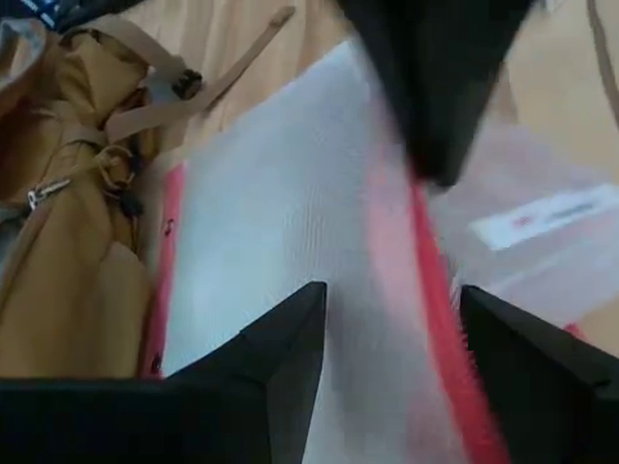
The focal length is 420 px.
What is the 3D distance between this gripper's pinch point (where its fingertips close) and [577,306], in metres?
0.118

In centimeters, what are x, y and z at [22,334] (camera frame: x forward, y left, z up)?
(22.0, 14.3, -5.1)

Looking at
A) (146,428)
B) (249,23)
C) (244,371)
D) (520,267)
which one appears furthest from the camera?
(249,23)

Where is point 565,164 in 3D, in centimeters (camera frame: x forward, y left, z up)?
(20.3, -13.2, 3.5)

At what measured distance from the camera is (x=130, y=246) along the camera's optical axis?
30.5 cm

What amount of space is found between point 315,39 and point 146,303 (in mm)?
245

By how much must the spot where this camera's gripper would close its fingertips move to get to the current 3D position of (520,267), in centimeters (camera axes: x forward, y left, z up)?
(8.3, -8.1, 0.3)

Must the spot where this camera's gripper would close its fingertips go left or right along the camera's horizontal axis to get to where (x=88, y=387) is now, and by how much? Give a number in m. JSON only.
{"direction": "left", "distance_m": 0.039}

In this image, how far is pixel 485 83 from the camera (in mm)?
115

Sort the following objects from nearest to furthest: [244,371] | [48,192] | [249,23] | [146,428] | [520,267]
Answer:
[146,428], [244,371], [520,267], [48,192], [249,23]

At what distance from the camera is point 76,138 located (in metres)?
0.321

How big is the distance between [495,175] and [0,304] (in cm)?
26.4

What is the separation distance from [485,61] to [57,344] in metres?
0.239

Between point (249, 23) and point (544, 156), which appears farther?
point (249, 23)

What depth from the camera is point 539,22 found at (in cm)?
25.0

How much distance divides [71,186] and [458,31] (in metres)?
0.267

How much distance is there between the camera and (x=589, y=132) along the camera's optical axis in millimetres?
203

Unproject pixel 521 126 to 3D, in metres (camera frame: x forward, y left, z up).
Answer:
(0.224, -0.119, 0.059)

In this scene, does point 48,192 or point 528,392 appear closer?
point 528,392

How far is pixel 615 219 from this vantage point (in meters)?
0.180

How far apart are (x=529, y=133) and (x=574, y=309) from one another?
0.101 m

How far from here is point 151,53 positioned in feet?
1.217

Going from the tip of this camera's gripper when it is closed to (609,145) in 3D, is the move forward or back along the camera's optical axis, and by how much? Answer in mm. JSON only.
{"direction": "forward", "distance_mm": 88}

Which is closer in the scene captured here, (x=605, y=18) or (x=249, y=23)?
(x=605, y=18)

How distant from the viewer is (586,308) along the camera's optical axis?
0.559 ft

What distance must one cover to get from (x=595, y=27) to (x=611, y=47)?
19 millimetres

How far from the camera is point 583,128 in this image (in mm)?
206
